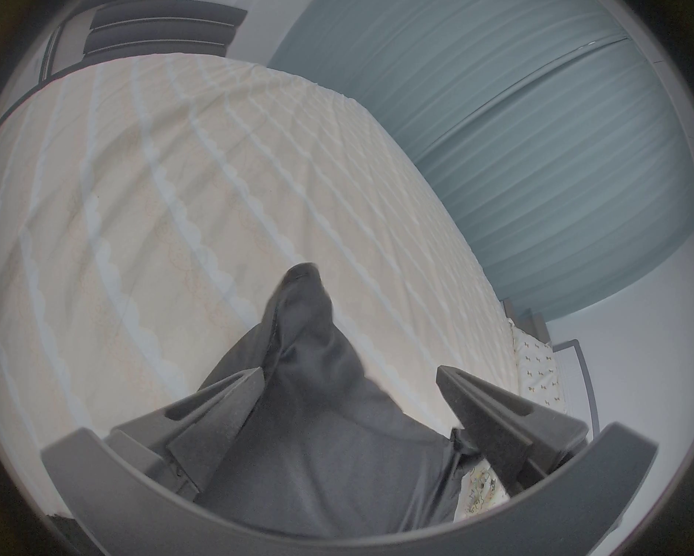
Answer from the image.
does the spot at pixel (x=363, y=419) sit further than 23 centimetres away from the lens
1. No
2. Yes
1
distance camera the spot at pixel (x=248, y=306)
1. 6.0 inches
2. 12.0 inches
1
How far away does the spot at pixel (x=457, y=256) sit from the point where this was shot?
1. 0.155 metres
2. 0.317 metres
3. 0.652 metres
3
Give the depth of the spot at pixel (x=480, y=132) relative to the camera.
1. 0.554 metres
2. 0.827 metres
2
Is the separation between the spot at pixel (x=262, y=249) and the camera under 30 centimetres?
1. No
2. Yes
2
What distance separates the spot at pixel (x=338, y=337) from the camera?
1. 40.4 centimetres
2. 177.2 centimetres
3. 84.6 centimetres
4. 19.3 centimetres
4
